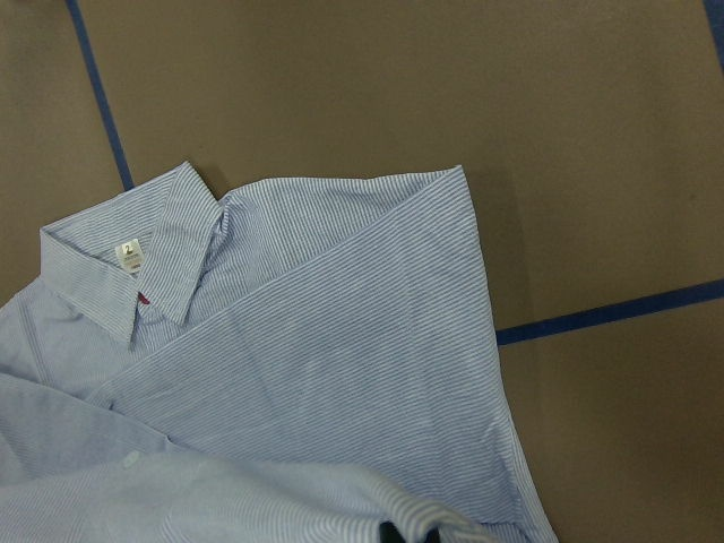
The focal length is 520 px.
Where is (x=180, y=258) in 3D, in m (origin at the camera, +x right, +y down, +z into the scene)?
(-0.138, -0.009, 0.394)

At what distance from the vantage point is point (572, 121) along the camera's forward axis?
0.974 ft

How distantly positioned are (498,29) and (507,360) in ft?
0.649

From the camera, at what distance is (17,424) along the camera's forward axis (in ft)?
1.565

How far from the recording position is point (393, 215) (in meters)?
0.333

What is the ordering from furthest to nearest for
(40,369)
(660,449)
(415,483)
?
(40,369) → (415,483) → (660,449)

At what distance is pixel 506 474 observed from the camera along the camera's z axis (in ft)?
1.073

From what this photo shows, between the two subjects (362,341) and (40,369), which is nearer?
(362,341)

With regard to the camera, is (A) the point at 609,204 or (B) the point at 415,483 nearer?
(A) the point at 609,204

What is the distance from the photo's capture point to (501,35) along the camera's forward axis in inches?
11.98

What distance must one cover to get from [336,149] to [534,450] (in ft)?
0.756

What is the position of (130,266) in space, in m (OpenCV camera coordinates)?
(-0.185, -0.003, 0.415)

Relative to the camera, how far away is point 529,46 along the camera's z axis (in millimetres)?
300

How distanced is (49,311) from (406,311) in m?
0.317

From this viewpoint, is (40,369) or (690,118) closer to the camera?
(690,118)

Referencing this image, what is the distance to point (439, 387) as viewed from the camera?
1.100 feet

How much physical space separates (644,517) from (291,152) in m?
0.317

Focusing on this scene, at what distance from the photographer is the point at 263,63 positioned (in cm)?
35.7

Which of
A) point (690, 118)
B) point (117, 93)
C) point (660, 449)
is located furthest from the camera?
point (117, 93)

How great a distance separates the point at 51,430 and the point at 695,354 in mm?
501

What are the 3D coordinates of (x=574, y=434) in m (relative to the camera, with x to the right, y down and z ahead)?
(0.128, 0.100, 0.318)

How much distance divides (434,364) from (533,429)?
0.237ft

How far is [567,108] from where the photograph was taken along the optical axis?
0.975 ft
